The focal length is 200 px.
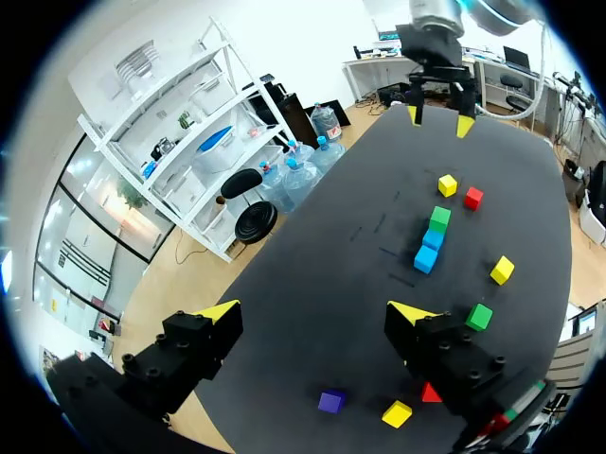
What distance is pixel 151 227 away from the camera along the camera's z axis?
8.144 feet

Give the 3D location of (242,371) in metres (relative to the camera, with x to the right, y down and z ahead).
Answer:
(-0.138, 0.278, 0.306)

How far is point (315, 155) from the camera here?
1351mm

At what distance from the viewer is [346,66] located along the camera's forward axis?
199.7cm

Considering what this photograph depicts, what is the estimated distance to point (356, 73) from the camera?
2130mm

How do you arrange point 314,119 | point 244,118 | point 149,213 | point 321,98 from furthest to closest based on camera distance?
point 149,213 → point 321,98 → point 314,119 → point 244,118

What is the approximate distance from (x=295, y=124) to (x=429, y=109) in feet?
4.54

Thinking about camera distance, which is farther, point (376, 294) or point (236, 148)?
point (236, 148)

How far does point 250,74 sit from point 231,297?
1478 millimetres

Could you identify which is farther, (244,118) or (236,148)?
(244,118)

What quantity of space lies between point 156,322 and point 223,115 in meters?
2.34

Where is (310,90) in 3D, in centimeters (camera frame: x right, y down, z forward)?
(-2.8, -168.7, 195.1)

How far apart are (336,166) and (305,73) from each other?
6.869 ft

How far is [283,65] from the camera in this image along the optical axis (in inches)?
63.02

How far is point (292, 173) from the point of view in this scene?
1277 mm

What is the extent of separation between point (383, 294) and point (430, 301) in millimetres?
80

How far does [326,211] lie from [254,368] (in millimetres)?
374

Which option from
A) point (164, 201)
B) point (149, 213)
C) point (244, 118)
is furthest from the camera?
point (149, 213)

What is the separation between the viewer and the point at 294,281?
38.6cm

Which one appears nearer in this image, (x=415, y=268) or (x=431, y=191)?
(x=415, y=268)

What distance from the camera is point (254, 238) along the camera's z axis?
1132mm

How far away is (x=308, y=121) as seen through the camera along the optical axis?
5.799 ft

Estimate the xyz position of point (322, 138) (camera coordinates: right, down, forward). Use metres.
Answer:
(0.067, -0.626, 1.242)
